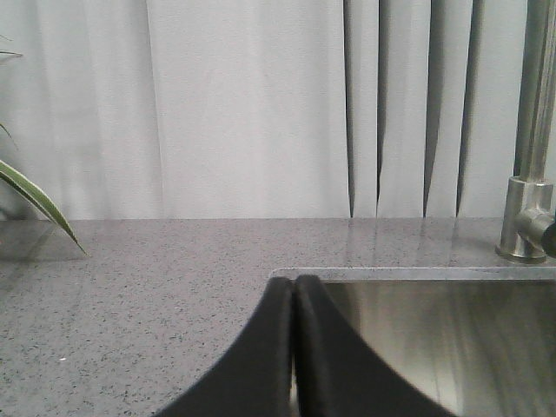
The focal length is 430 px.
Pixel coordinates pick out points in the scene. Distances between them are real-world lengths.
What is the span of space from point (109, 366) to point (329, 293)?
23.2 centimetres

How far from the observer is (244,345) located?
0.081 metres

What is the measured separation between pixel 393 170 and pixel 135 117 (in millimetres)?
369

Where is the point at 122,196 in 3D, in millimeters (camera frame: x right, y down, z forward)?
(-211, 9, 626)

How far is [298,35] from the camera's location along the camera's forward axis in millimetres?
572

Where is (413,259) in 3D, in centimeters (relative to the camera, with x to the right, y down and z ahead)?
(16.7, 7.9, 49.6)

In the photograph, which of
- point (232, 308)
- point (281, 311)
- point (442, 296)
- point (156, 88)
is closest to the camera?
point (281, 311)

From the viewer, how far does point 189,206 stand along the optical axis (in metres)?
0.627

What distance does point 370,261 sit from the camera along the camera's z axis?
49.2 centimetres

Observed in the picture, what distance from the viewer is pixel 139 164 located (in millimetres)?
612

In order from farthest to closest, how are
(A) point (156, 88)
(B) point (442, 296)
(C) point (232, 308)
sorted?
(A) point (156, 88) > (B) point (442, 296) > (C) point (232, 308)

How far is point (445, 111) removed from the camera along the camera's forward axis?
588 mm

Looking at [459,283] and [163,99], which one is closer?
[459,283]

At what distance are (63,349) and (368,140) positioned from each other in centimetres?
44.6

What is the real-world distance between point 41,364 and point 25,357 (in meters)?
0.018

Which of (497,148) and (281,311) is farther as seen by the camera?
(497,148)

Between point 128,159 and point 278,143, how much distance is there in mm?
214

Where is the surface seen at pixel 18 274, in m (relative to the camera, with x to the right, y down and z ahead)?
(-0.265, 0.090, 0.461)

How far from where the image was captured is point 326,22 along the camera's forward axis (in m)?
0.563

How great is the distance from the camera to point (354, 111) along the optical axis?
596mm

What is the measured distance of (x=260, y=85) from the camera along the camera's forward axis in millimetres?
589

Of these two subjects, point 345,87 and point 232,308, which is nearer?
point 232,308

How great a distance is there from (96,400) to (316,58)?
0.465 m
